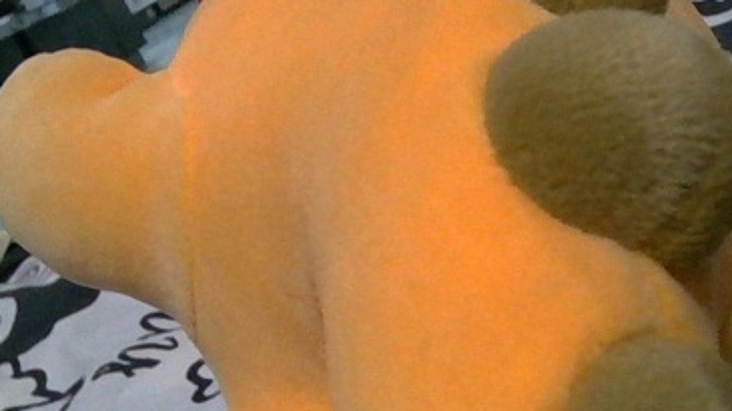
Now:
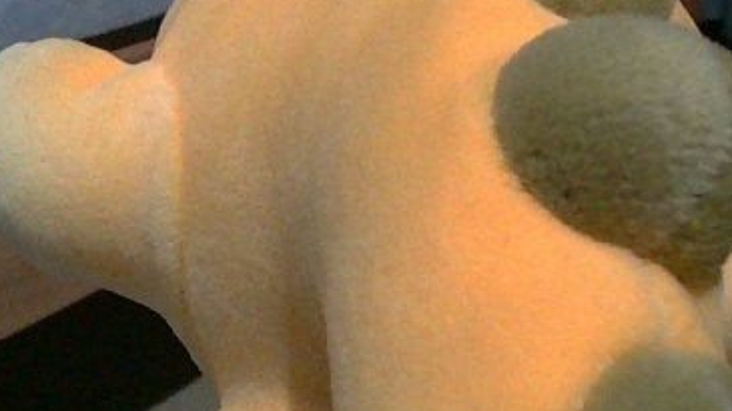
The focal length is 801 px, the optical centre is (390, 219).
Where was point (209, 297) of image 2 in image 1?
moved
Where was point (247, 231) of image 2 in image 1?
moved
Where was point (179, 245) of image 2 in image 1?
moved
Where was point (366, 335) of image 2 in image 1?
moved
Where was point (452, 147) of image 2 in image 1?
moved
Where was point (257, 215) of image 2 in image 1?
moved
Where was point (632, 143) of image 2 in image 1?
moved
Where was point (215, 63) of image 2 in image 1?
moved
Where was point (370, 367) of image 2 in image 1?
moved
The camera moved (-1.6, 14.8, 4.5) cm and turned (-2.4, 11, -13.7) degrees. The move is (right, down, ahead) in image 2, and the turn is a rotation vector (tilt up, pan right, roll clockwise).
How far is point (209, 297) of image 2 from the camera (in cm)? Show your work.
In image 1: it moved, so can't triangulate
Depth ≈ 11.3 cm
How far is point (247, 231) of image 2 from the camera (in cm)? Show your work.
In image 1: it moved, so can't triangulate
Depth ≈ 10.5 cm
